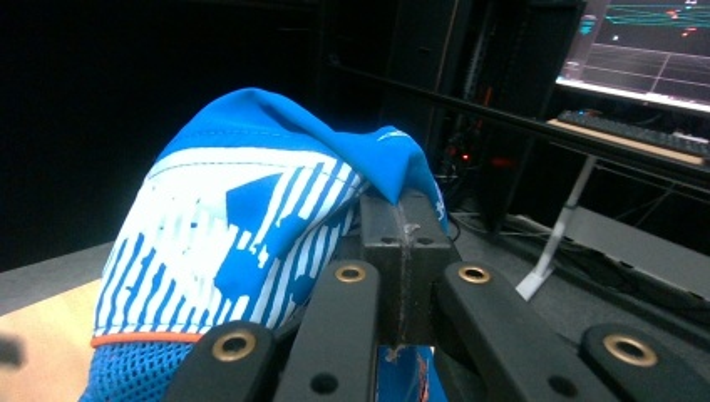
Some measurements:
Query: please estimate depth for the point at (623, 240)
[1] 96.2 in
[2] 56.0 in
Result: 2
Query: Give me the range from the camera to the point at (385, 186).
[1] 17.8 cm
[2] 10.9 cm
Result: 2
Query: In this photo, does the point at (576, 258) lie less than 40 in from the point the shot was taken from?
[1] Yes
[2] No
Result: 2
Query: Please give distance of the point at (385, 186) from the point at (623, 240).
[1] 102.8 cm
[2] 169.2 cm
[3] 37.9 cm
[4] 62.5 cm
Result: 2
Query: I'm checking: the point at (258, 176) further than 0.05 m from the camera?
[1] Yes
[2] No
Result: 1
